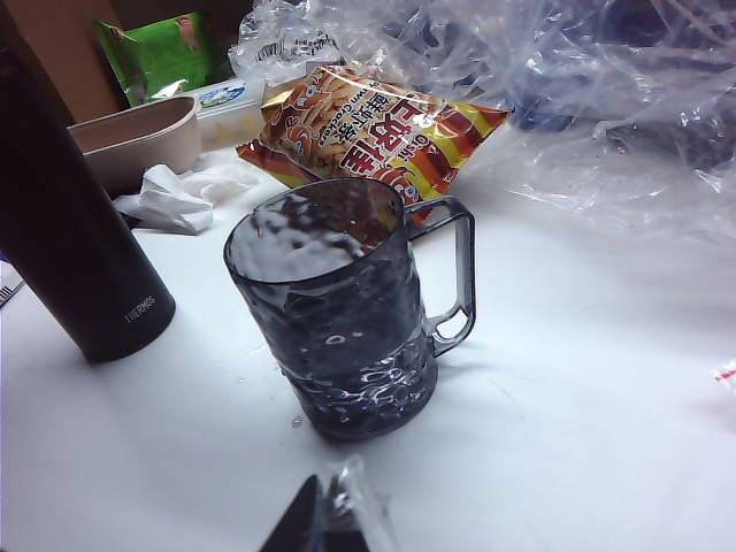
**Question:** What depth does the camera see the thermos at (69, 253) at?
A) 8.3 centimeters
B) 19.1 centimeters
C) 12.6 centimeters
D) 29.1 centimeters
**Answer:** D

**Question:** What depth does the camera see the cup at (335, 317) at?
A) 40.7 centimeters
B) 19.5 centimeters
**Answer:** B

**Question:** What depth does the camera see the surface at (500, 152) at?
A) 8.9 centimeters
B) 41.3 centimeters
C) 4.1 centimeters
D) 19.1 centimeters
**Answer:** B

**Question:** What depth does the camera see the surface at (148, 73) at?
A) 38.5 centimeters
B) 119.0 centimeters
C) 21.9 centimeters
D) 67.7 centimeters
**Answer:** D

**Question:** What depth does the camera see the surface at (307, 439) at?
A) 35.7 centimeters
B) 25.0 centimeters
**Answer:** B

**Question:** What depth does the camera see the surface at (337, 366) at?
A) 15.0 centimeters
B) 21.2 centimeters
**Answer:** B

